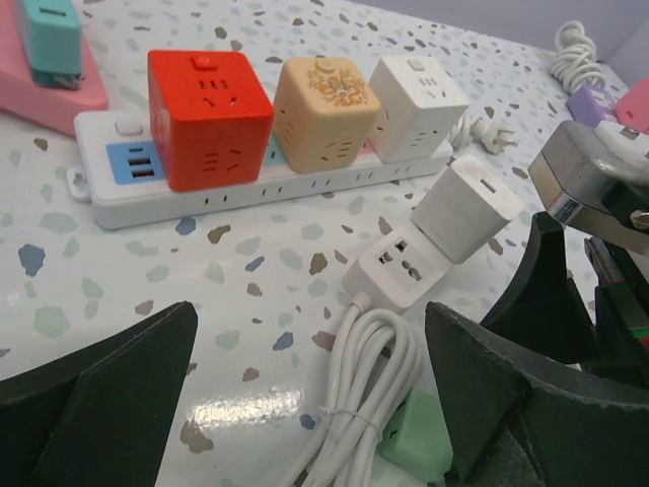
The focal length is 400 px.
- Turning the camera which way, right or left, would succeed in moving the white cube at pixel (422, 101) toward the centre of the frame?
A. left
B. right
- B.
- Copying the photo's arrangement of the white cube at pixel (422, 101) and the white power strip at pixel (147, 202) onto a shelf, which side would the white power strip occupy, right or left?
A. right
B. left
- B.
- If the tan cube at pixel (328, 109) and the white power strip swapped places, which way would the white power strip have to move across the image, right or left?
A. right
B. left
- A.
- If objects in the photo were listed from top to bottom, which of the white cube at pixel (422, 101) or the white power strip would come later?
A. the white power strip
B. the white cube
- A.
- If the image were flipped left-to-right, on which side of the tan cube at pixel (328, 109) would the socket block at pixel (210, 112) be, left or right?
A. right
B. left
- A.
- Relative to the socket block at pixel (210, 112), is steering to the left a move away from or toward it?
A. away from
B. toward
- B.
